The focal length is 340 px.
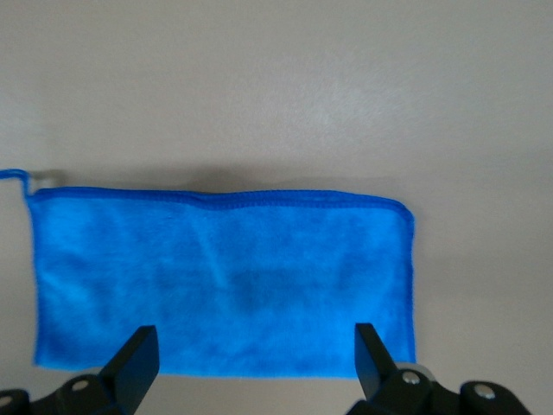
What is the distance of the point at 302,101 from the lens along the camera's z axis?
0.238m

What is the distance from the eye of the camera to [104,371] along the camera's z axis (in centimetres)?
11.5

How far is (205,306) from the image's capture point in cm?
26.3

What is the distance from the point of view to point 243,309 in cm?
26.2

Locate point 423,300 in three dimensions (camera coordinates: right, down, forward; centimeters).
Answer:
(11.5, 7.3, 26.4)

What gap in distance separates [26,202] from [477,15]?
1.139 ft

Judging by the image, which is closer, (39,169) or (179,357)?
(39,169)

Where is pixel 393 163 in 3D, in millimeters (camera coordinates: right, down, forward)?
(85, -33, 246)

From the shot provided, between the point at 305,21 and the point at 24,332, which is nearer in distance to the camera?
the point at 305,21

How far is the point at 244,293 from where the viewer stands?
0.854 ft

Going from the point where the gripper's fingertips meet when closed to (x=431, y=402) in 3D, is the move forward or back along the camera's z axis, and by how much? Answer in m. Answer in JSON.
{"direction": "back", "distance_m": 0.067}

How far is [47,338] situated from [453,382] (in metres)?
0.333

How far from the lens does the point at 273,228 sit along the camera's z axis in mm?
250

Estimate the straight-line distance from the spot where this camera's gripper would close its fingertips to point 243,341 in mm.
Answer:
114

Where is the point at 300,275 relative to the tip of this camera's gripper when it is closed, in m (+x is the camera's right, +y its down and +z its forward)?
(0.027, -0.009, 0.093)

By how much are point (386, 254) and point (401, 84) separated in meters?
0.124

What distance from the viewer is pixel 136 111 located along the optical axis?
239 millimetres

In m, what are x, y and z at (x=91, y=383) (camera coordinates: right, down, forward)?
(-0.059, 0.055, 0.105)

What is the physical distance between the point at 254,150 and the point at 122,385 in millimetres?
170

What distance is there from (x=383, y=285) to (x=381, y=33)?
0.183 metres

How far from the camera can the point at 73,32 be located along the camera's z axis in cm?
22.8

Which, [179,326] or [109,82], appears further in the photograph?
[179,326]

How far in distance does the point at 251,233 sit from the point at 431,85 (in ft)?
0.552

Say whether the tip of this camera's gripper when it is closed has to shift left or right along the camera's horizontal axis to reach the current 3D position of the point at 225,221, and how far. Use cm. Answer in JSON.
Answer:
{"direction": "left", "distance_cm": 2.8}

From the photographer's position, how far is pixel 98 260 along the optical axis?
25.6cm
